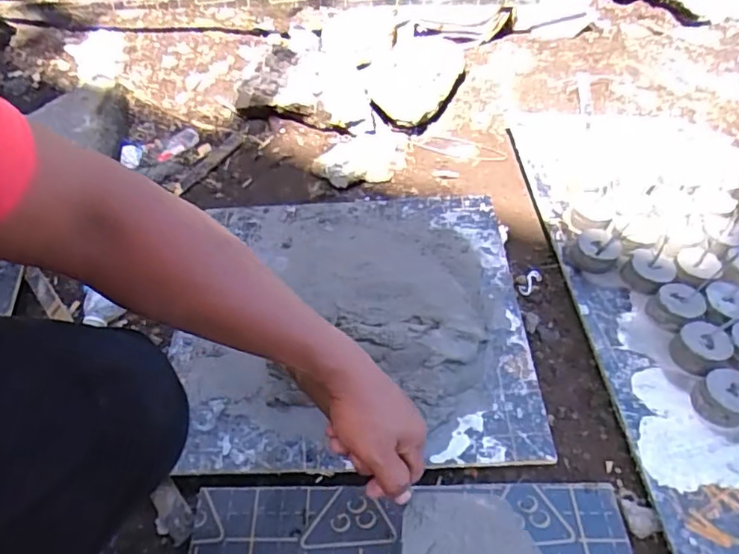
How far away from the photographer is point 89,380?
376mm

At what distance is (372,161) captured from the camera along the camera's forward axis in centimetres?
100.6

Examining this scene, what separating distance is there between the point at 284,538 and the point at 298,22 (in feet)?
3.527

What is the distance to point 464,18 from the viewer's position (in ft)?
3.950

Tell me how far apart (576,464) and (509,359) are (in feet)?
0.446

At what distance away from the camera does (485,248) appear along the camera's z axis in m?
0.837

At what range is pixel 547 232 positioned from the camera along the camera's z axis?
83.0 centimetres

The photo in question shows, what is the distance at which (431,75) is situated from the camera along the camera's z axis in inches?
40.34

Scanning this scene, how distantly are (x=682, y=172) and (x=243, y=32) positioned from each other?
91.3 cm

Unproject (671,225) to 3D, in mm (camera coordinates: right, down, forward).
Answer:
(404, -69, 812)

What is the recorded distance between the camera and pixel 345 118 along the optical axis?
1038 mm

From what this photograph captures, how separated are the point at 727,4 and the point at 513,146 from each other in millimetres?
896

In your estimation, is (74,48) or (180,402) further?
(74,48)

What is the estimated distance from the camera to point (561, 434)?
2.142 feet

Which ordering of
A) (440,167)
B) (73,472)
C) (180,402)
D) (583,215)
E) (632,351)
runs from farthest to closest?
(440,167), (583,215), (632,351), (180,402), (73,472)

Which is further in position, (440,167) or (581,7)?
(581,7)

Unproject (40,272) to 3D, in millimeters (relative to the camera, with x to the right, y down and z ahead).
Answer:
(-497, -7, 866)

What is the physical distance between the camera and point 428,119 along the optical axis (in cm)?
104.0

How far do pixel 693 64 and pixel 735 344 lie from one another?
79.0 centimetres

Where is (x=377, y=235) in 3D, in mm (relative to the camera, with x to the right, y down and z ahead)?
(11, -60, 861)

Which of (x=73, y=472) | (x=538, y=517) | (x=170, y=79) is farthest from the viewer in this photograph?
(x=170, y=79)

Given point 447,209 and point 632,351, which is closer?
point 632,351

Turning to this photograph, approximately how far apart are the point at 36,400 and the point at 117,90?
0.954 metres
